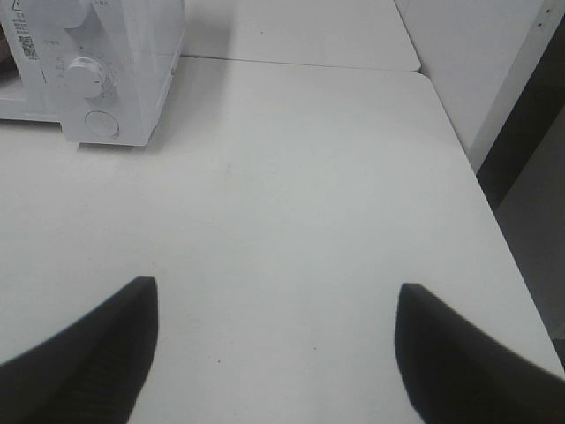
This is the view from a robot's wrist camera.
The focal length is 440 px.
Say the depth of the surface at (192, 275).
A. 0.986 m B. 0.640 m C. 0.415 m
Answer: C
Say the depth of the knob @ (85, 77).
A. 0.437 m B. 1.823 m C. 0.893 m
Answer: A
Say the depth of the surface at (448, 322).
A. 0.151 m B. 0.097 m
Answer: B
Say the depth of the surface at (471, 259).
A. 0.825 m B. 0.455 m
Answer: B
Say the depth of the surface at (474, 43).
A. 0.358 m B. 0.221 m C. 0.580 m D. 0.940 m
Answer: C
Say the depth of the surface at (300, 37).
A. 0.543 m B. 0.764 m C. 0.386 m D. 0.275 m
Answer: B
